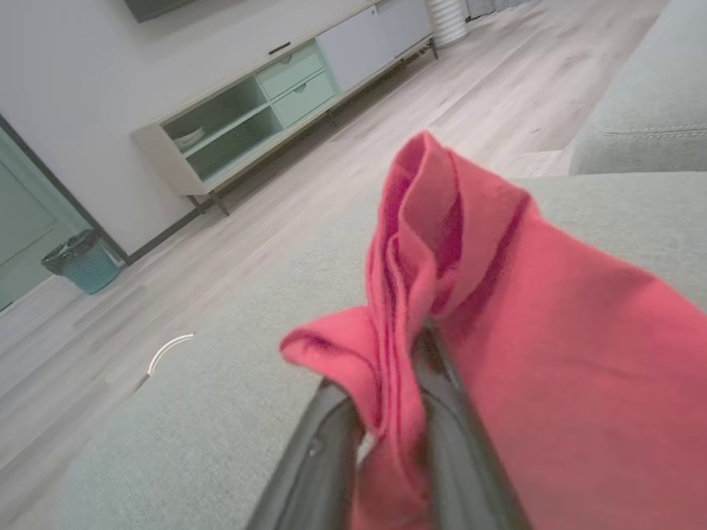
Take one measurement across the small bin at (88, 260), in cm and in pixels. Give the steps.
Physical size ≈ 22.7 cm
Opposite edges: (67, 278), (106, 246)
Apparent size = √((106 - 67)² + (278 - 246)²) = 50 px
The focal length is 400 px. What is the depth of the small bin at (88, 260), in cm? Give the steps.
Distance = focal length · physical size / apparent size = 400 · 22.7 / 50 = 181.6 cm
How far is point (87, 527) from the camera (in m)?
0.27
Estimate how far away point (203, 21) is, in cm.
202.3
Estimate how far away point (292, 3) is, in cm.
233.8
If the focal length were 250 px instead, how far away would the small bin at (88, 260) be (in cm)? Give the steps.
Distance = focal length · physical size / apparent size = 250 · 22.7 / 50 = 113.5 cm
